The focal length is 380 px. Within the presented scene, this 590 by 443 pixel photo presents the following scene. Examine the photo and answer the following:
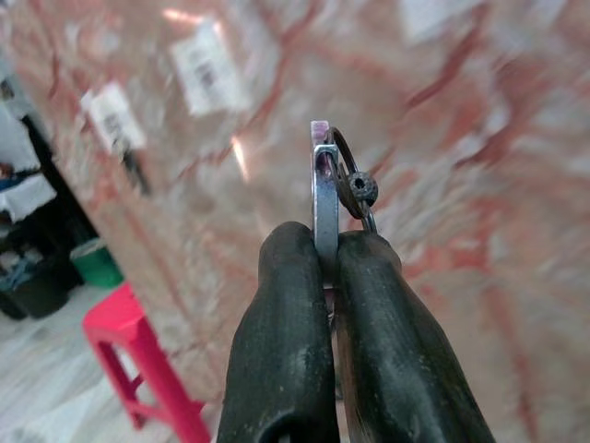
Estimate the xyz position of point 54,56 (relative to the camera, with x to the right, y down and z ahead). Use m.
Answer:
(-0.403, -0.275, 0.612)

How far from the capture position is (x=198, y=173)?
0.568 m

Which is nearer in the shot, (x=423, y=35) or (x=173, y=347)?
(x=423, y=35)

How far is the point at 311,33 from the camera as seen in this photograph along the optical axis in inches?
15.73

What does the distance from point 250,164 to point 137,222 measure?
31.3 centimetres

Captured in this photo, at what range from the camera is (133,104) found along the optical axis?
1.874ft

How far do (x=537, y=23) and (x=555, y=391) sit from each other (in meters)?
0.415

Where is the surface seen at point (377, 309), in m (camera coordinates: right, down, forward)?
(0.014, 0.015, 0.064)

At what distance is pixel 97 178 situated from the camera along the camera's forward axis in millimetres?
704

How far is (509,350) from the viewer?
0.456m

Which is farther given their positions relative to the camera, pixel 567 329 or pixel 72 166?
pixel 72 166

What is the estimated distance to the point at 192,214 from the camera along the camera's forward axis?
61.6 centimetres

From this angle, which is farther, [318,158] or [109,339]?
[109,339]

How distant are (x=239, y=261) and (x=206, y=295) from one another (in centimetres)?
13.7

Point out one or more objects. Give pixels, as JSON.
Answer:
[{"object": "ring", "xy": [347, 190]}]

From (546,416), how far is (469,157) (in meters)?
0.356

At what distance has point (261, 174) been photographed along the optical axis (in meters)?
0.513

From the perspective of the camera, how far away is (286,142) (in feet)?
1.547
